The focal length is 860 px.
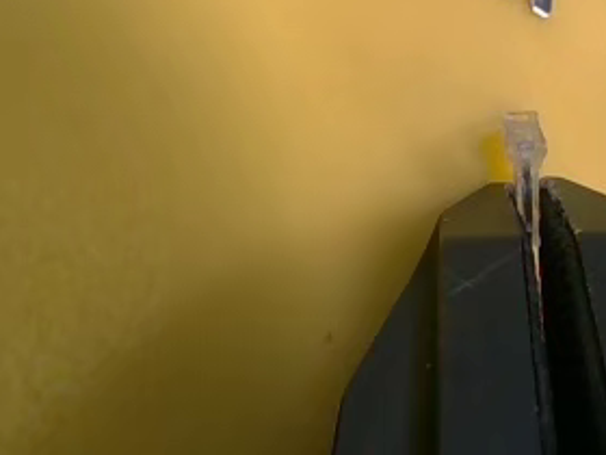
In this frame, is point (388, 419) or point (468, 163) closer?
point (388, 419)

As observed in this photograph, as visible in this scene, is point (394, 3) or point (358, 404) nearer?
point (358, 404)

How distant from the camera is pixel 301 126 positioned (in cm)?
8.3

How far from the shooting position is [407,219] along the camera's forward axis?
9.0 centimetres

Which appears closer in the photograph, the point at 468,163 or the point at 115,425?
the point at 115,425

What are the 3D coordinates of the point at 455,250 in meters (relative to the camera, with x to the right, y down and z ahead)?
(0.014, 0.002, 0.078)

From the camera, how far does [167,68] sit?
0.244 feet

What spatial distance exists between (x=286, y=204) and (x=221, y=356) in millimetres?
15

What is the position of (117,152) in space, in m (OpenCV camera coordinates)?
(-0.014, -0.006, 0.070)

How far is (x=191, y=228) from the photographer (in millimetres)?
72

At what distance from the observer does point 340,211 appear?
0.08m

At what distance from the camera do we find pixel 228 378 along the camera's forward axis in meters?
0.07

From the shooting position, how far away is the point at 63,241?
6.6 centimetres

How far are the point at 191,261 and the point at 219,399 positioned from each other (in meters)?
0.01

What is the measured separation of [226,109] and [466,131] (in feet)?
0.12

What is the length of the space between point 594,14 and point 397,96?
5.9cm

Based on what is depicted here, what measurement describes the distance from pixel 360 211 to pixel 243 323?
18mm

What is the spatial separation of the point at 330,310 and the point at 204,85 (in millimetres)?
23

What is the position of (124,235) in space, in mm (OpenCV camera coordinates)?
(-13, 0, 69)

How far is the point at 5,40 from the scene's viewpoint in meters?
0.07

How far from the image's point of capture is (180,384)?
2.73 inches
